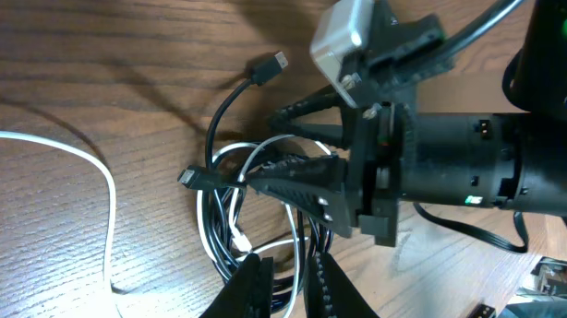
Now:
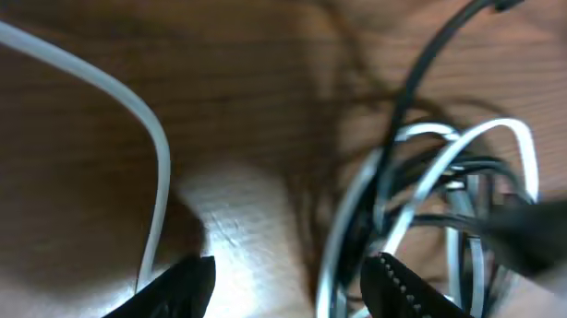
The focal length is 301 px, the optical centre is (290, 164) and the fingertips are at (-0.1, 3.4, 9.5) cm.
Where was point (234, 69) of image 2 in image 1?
[144, 146]
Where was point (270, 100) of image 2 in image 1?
[164, 156]
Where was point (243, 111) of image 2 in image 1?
[153, 164]
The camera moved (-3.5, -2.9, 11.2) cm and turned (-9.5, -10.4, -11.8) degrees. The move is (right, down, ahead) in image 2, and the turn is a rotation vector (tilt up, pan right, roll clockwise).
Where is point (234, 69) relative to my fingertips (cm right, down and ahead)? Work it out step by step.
Match in image 1: (144, 146)
Lens distortion: small, but the point shifts too little to triangulate reliably
Depth ≈ 8.9 cm
Right of the camera = (x - centre x) · depth / focal length = (234 - 290) · 8.9 / 301 = -1.7 cm
Down from the camera = (y - centre y) · depth / focal length = (69 - 164) · 8.9 / 301 = -2.8 cm
Offset = (right, down, depth) - fingertips = (-1.7, -2.8, 8.9) - (-0.1, 3.4, 9.5) = (-1.6, -6.2, -0.6) cm
Between the fingers? no
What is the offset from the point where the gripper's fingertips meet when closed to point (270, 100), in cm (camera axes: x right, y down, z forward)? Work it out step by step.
Match in image 1: (164, 156)
Lens distortion: small
Corrected for the turn = (164, 156) rotated by (9.5, 10.4, 11.8) degrees = (231, 88)
Disparity in x = 231 - 270 = -39 px
Pixels from centre = 231 - 290 = -59 px
Depth = (focal length · move right - pixels from centre · move ahead) / disparity = (301 · (-3.5) - (-59) · 11.2) / (-39) = (-1053.5 - (-660.8)) / (-39) = -392.7 / (-39) = 10.1 cm
Right of the camera = (x - centre x) · depth / focal length = (270 - 290) · 10.1 / 301 = -0.7 cm
Down from the camera = (y - centre y) · depth / focal length = (100 - 164) · 10.1 / 301 = -2.1 cm
Offset = (right, down, depth) - fingertips = (-0.7, -2.1, 10.1) - (-0.1, 3.4, 9.5) = (-0.6, -5.5, 0.6) cm
Between the fingers? no
